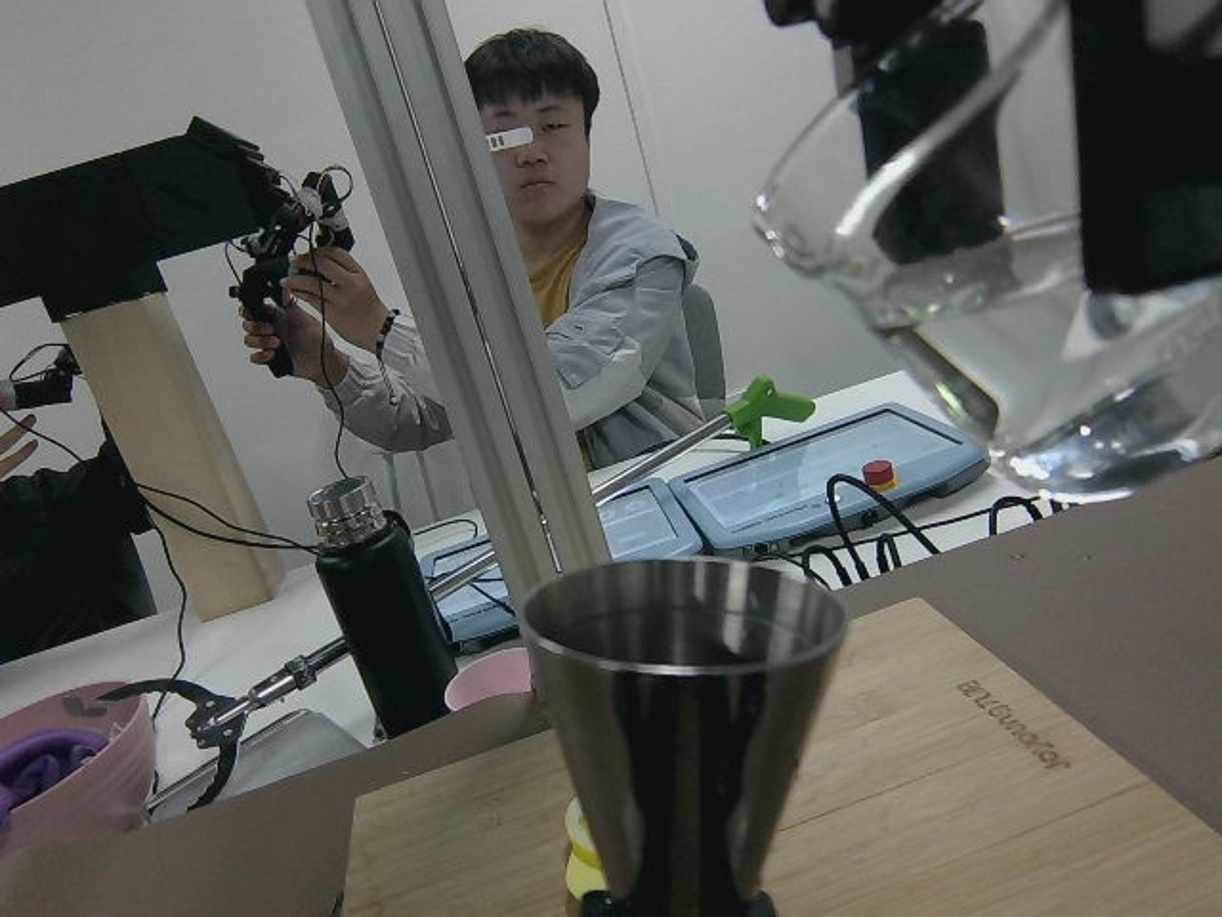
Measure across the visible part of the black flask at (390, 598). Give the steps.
True span ~ 6.7 cm
Endpoints: (339, 620), (425, 584)
Span in the image = sqrt((425 - 339)**2 + (620 - 584)**2) = 93 px
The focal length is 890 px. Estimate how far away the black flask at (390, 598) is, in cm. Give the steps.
Distance from the camera = focal length * true span / span in the image = 890 * 6.7 / 93 = 64.1 cm
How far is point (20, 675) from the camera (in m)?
1.106
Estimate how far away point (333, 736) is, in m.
0.699
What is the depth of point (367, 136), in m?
0.428
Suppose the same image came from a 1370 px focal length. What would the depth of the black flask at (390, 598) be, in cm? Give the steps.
Distance from the camera = focal length * true span / span in the image = 1370 * 6.7 / 93 = 98.7 cm
